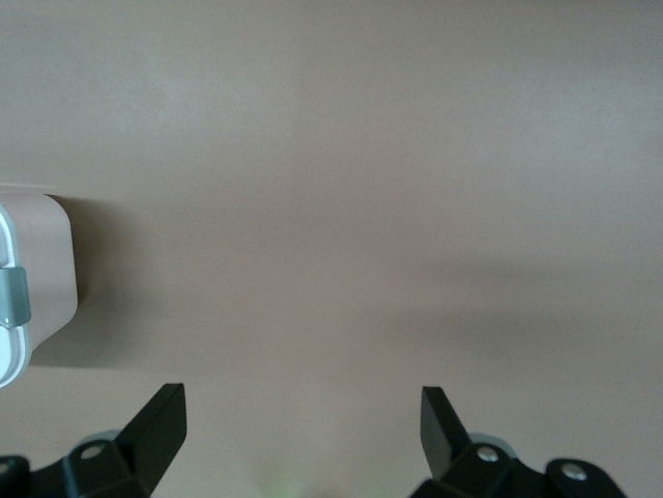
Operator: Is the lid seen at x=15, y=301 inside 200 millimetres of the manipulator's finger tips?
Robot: No.
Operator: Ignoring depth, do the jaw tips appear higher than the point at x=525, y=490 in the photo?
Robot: Yes.
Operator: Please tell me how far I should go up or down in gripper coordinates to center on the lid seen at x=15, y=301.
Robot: 24 millimetres down.
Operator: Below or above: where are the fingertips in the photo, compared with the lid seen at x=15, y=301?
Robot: Below.
